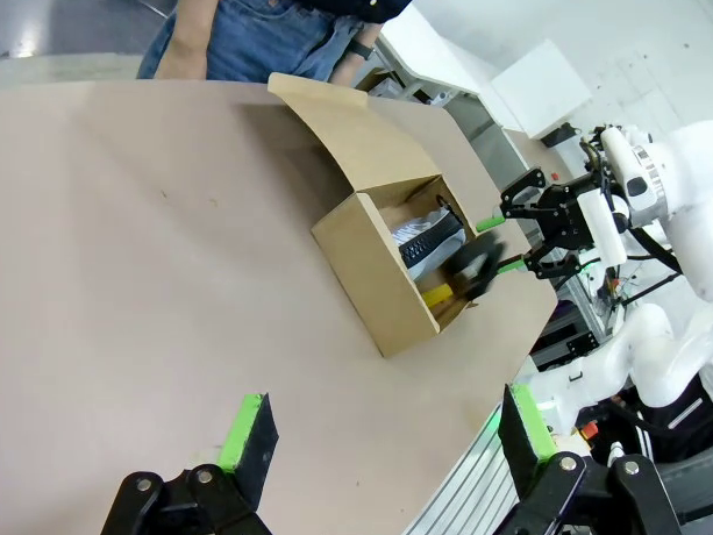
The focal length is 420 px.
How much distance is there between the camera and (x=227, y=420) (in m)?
0.335

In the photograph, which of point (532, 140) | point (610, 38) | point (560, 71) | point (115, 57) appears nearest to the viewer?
point (115, 57)

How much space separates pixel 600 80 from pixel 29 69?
11.461 feet

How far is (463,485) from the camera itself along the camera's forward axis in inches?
20.37

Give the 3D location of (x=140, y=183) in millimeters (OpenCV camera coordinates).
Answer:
(-213, -83, 373)

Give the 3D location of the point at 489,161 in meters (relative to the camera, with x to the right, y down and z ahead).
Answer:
(0.676, -0.543, 2.036)

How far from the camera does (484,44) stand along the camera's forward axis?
2710 millimetres

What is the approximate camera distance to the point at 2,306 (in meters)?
0.240

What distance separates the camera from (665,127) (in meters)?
2.419

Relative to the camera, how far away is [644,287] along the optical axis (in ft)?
8.834

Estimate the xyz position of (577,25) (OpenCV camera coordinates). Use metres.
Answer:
(1.701, -1.871, 2.559)

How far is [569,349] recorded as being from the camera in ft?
6.592

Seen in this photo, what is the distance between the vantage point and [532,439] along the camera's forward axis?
103 mm

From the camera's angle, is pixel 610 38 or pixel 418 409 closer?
pixel 418 409

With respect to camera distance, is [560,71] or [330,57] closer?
[330,57]

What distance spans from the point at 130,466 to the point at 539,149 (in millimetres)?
2435

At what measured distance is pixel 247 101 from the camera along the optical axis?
0.536 metres

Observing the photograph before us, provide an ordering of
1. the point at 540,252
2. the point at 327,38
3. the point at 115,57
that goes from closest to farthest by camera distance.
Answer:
the point at 540,252 → the point at 327,38 → the point at 115,57

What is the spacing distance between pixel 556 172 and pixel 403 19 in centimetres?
144.0

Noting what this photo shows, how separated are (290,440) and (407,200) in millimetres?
437

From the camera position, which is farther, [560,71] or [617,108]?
[617,108]

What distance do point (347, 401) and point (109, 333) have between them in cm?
24.8

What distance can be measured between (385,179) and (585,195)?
23.9 cm
